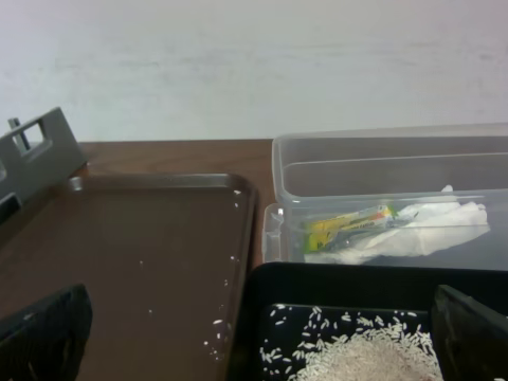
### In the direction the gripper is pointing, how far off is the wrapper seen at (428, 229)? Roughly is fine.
0.21m

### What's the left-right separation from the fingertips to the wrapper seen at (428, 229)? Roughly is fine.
0.16m to the right

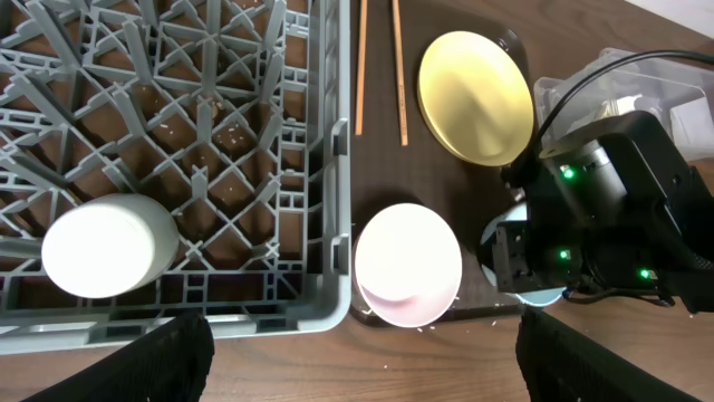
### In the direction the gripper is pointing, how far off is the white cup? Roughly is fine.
0.11m

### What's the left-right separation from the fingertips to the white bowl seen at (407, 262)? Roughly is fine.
0.05m to the right

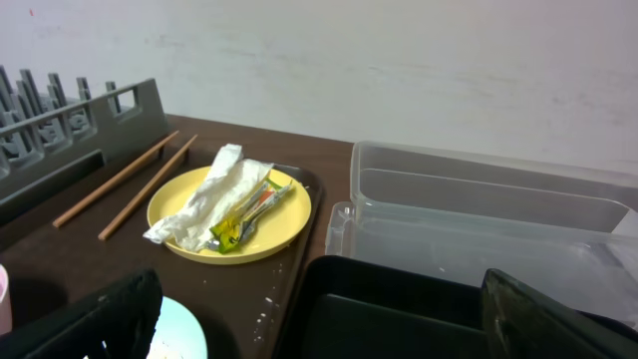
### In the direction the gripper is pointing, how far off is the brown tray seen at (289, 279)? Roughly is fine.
0.17m

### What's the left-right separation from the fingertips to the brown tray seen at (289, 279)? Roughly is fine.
0.03m to the left

